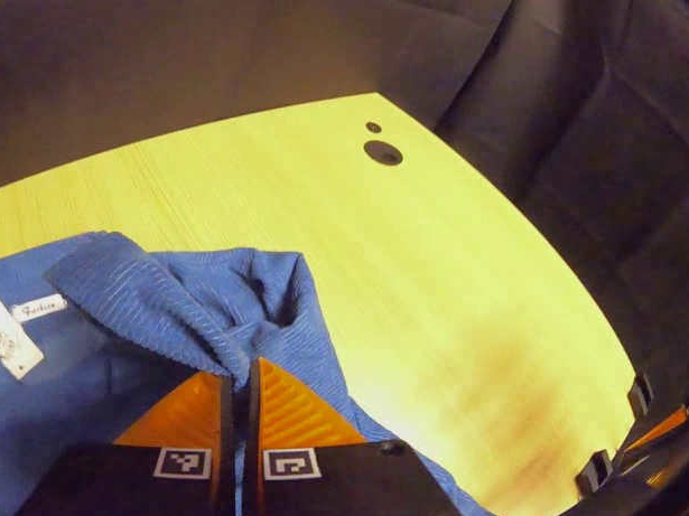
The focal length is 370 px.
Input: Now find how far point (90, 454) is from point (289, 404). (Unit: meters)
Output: Around 0.064m.
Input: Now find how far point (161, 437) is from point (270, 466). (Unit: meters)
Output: Around 0.034m.
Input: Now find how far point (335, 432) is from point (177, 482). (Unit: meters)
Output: Around 0.047m.
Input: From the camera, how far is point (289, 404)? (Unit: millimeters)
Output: Around 107mm.
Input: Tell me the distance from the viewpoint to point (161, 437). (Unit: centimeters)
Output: Around 7.9cm.
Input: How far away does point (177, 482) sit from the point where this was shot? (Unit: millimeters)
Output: Around 58mm.
